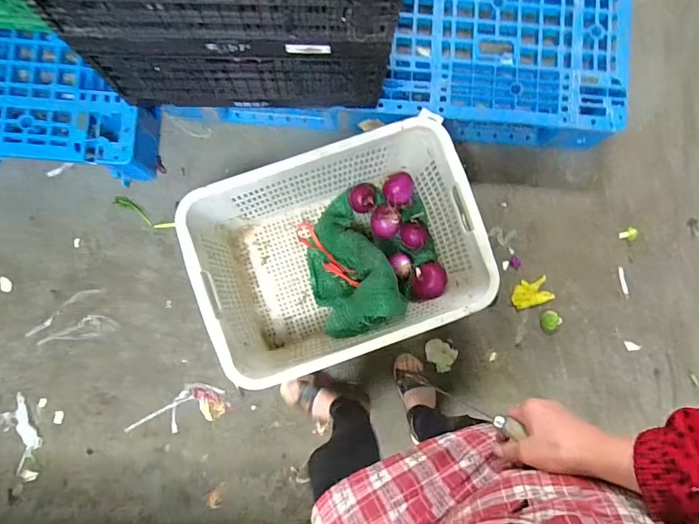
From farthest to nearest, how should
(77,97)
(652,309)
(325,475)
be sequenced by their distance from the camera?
1. (652,309)
2. (77,97)
3. (325,475)

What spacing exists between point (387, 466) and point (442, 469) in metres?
0.085

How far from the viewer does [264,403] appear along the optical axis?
1098 millimetres

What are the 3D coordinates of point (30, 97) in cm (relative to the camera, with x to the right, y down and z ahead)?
(-76.1, -39.0, 104.2)

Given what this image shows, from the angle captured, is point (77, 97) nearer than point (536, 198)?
Yes

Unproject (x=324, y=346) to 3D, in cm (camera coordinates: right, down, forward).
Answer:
(-5.9, 20.0, 101.3)

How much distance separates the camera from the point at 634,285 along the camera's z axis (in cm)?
115.8

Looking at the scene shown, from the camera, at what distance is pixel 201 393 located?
3.607 ft

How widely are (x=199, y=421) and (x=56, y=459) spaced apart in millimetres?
354

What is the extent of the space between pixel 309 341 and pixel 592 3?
1.077 metres

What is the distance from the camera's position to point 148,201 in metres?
1.155

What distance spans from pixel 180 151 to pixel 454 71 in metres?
0.728

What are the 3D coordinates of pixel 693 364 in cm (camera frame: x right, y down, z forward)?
(90.7, 27.2, 114.9)

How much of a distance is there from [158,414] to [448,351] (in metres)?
0.761

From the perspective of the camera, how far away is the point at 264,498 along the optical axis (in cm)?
107.8

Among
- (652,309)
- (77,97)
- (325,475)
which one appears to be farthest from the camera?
(652,309)

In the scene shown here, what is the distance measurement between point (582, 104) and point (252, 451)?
118.5 cm

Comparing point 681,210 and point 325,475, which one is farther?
point 681,210

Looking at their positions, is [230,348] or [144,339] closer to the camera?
[230,348]

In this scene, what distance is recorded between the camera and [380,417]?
3.801 feet

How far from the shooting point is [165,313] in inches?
44.39

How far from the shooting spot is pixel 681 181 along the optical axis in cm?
119.4

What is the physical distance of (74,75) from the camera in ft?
3.485
